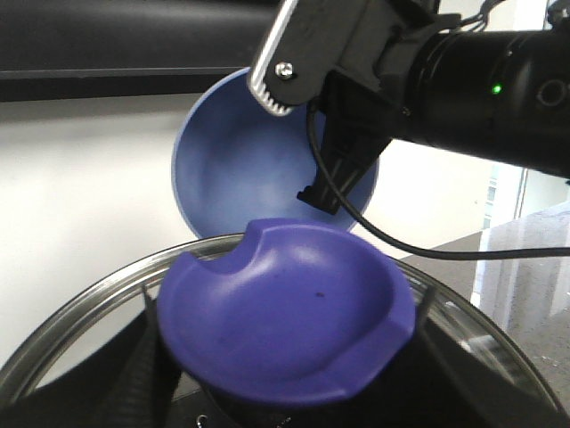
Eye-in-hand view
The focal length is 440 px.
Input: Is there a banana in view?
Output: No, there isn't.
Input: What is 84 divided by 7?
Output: 84 divided by 7 is 12.
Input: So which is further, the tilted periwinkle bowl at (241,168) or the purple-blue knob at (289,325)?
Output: the tilted periwinkle bowl
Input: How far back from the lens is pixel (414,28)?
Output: about 7.8 in
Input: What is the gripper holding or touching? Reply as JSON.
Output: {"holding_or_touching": "purple-blue knob"}
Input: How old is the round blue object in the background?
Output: I can't tell its age from a photo.
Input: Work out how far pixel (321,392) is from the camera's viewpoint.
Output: about 3.3 in
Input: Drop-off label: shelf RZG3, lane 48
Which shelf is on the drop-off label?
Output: Shelf RZG3
